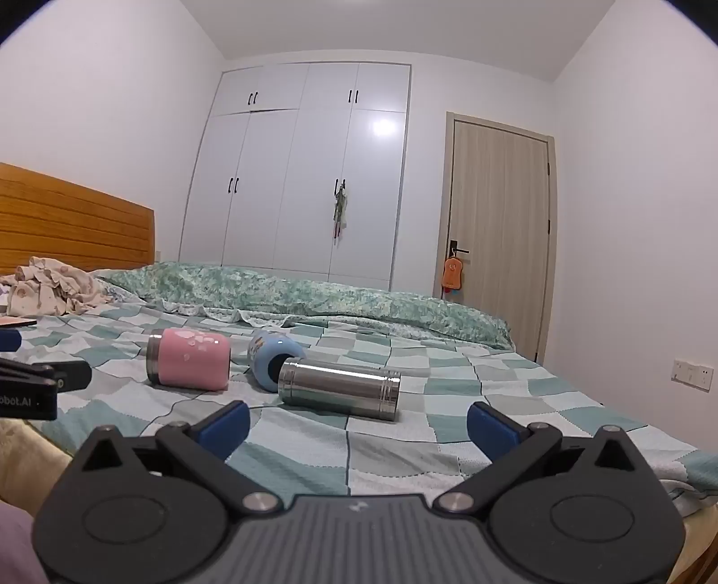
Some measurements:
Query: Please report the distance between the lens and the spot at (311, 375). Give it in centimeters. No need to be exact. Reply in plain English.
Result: The camera sees the spot at (311, 375) at a depth of 42 centimeters.
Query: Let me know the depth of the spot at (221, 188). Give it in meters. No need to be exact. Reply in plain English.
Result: The spot at (221, 188) sits 2.39 meters from the camera.
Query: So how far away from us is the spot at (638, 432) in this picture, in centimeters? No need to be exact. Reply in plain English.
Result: The camera sees the spot at (638, 432) at a depth of 30 centimeters.
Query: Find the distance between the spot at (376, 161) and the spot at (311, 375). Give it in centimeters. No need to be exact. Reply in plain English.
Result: The segment joining the spot at (376, 161) and the spot at (311, 375) has a length of 227 centimeters.
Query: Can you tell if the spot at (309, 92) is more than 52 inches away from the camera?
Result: yes
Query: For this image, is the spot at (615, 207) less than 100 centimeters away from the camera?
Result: no
